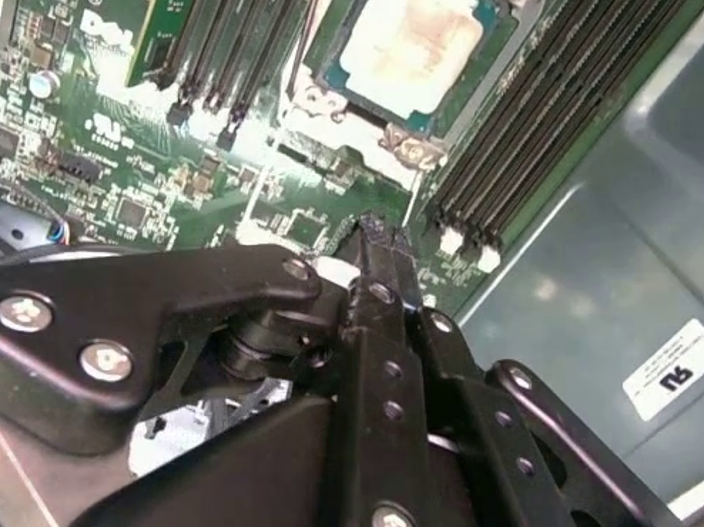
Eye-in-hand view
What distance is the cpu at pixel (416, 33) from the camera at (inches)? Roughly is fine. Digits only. 8
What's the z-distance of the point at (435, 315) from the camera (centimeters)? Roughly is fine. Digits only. 14
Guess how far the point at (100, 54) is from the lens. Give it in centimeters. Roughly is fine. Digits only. 22
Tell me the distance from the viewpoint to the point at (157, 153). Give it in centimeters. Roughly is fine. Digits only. 24
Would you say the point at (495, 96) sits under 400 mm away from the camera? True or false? true
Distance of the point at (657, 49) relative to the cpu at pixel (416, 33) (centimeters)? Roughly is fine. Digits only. 9
